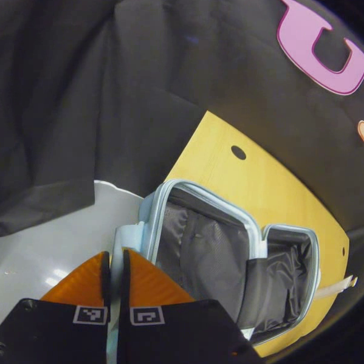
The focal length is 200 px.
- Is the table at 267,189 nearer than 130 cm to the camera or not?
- Yes.
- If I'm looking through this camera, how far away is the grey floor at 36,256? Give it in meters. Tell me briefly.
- The grey floor at 36,256 has a depth from the camera of 0.654 m.
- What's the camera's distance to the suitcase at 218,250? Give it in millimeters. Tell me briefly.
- The suitcase at 218,250 appears at a camera distance of 273 mm.
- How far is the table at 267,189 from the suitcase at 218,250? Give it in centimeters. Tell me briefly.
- Going straight from the table at 267,189 to the suitcase at 218,250 covers 32.9 cm.
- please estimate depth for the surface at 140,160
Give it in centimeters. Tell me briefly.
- The surface at 140,160 has a depth from the camera of 88.3 cm.
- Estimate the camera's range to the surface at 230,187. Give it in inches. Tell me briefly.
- The range from the camera to the surface at 230,187 is 17.8 in.
